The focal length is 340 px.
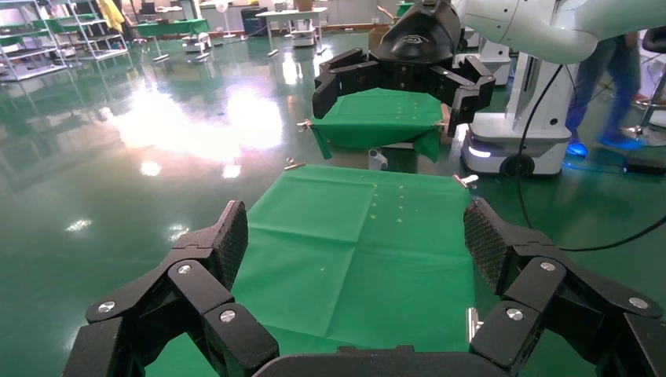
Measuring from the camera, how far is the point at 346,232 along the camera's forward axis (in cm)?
88.6

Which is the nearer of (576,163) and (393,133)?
(393,133)

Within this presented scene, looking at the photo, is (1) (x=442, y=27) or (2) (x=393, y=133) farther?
(2) (x=393, y=133)

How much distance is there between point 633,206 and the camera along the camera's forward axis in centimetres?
206.1

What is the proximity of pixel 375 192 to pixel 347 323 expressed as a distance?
0.466 metres

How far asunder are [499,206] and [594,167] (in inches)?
38.58

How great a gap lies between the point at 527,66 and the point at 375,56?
7.321 feet

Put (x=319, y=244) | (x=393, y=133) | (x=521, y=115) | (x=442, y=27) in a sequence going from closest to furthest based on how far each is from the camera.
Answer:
(x=442, y=27)
(x=319, y=244)
(x=393, y=133)
(x=521, y=115)

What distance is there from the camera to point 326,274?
30.20 inches

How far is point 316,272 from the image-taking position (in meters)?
0.773

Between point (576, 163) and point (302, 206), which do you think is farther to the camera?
point (576, 163)

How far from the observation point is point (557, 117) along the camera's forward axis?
7.165 ft

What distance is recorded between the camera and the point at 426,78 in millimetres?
320

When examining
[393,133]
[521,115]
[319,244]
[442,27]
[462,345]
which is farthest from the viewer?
[521,115]

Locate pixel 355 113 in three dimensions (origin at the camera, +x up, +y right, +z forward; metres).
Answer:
(0.395, 0.107, 1.705)

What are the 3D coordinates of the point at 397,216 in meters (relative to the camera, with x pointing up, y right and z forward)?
(-0.065, 0.176, 0.945)

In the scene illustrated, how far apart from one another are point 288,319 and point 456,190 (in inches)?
25.71

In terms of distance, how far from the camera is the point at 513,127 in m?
2.343

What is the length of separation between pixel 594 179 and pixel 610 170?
0.244 meters

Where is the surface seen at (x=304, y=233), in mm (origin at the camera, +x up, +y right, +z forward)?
(-106, -76, 883)

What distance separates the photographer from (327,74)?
29.4 cm

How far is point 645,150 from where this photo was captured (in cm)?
254.7

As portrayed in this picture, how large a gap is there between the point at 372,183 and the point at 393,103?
0.875 meters
